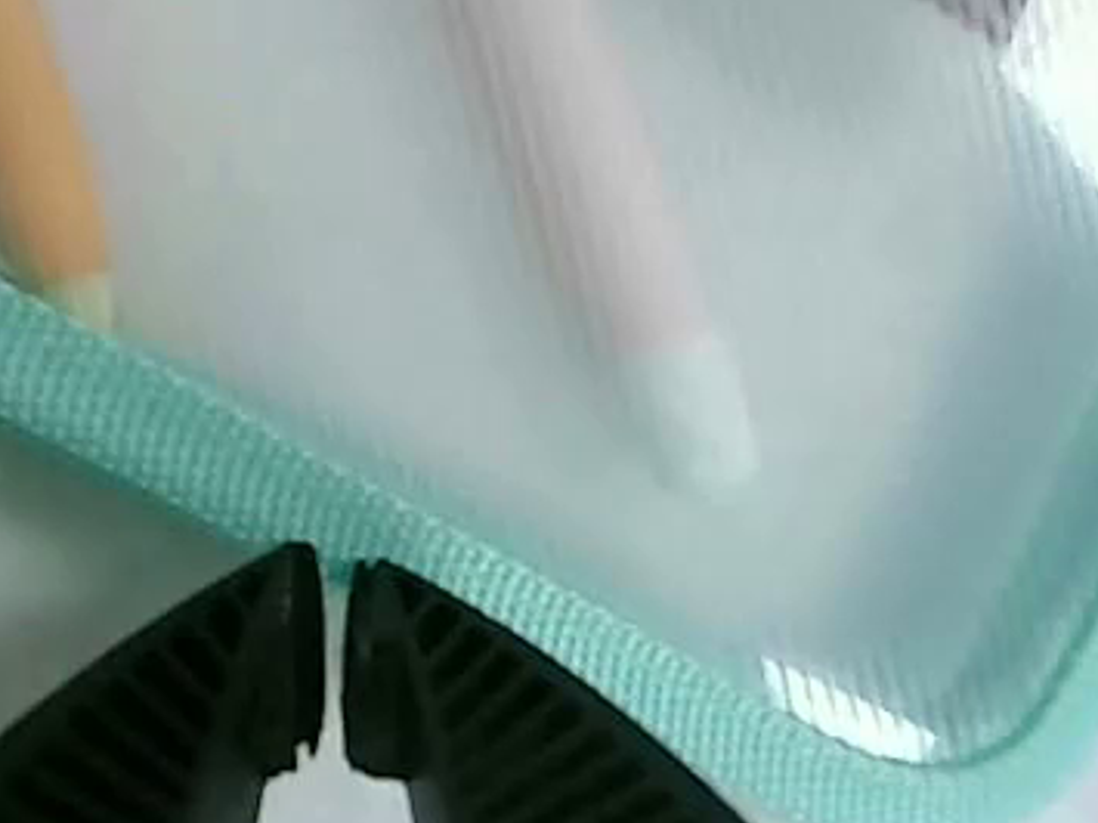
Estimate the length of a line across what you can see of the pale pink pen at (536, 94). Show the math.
Physical size ~ 1.7 cm
Endpoints: (486, 112), (621, 65)
Apparent size = sqrt((621 - 486)**2 + (112 - 65)**2) = 143 px
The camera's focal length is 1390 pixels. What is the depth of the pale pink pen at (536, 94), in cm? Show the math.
Distance from the camera = focal length * physical size / apparent size = 1390 * 1.7 / 143 = 16.5 cm
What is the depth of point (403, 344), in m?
0.15
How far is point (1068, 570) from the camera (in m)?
0.17
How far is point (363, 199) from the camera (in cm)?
16.1
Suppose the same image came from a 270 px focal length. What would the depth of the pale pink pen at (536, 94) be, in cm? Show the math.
Distance from the camera = focal length * physical size / apparent size = 270 * 1.7 / 143 = 3.2 cm
